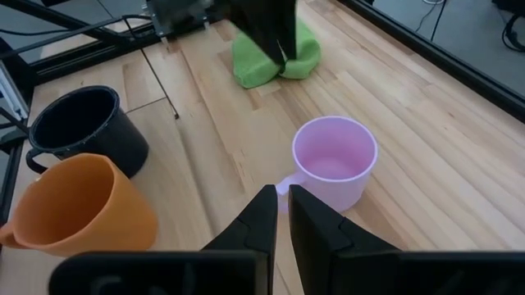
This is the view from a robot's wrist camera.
Which horizontal direction in the frame leads the green cloth at (256, 70) to the black mug at (83, 125)? Answer: Left
What should the robot do to move the handle at (34, 152) to where the green cloth at (256, 70) is? Give the distances along the camera's left/right, up/down and forward/back. Answer: Right 24.8cm, then up 14.8cm, then forward 18.4cm
Say right or left: which way should the orange mug at (84, 212) move to be centred horizontally in this photo? Answer: Right
Toward the orange mug at (84, 212), does the black mug at (83, 125) need to move up or down in the image? Answer: Down
